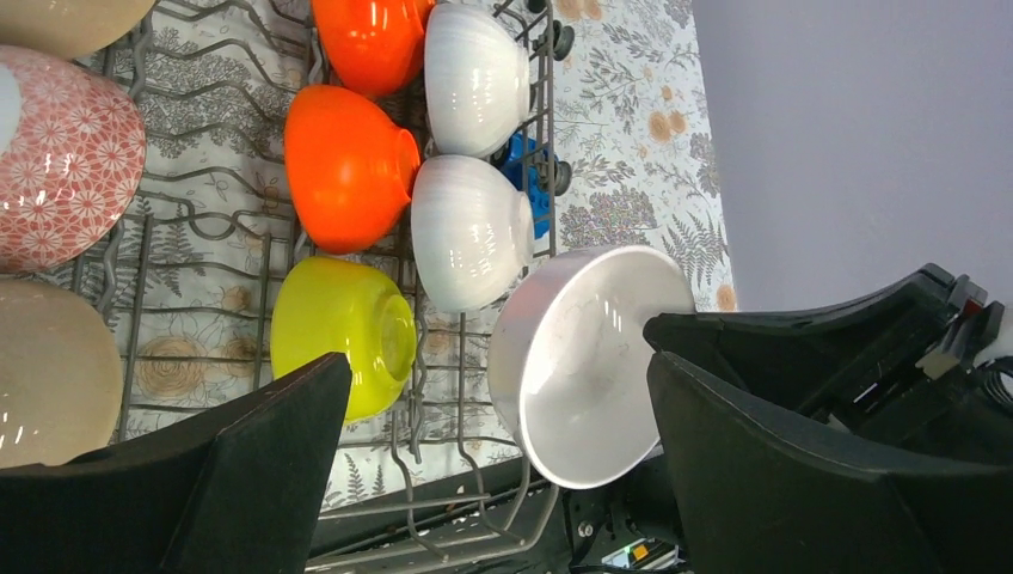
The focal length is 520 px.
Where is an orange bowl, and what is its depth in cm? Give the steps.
Position in the image: (352, 160)
Endpoints: (323, 249), (365, 98)
Apparent span = sqrt((365 - 323)**2 + (249 - 98)**2) = 157 px
Real span ~ 9.9 cm
Distance = focal length * real span / apparent span = 520 * 9.9 / 157 = 32.8 cm
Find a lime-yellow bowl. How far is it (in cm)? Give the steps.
Position in the image: (343, 310)
Endpoints: (279, 292), (408, 377)
Apparent span = sqrt((408 - 279)**2 + (377 - 292)**2) = 154 px
Real span ~ 9.3 cm
Distance = focal length * real span / apparent span = 520 * 9.3 / 154 = 31.4 cm
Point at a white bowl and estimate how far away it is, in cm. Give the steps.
Position in the image: (473, 227)
Endpoints: (472, 158), (472, 309)
Apparent span = 309 - 158 = 151 px
Real span ~ 10.6 cm
Distance = focal length * real span / apparent span = 520 * 10.6 / 151 = 36.5 cm
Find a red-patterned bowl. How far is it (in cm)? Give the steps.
Position in the image: (72, 124)
Endpoints: (72, 65), (72, 257)
Apparent span = 257 - 65 = 192 px
Real span ~ 9.3 cm
Distance = focal length * real span / apparent span = 520 * 9.3 / 192 = 25.2 cm
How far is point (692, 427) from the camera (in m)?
0.115
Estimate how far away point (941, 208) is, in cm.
56.6
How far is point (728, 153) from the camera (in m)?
0.723
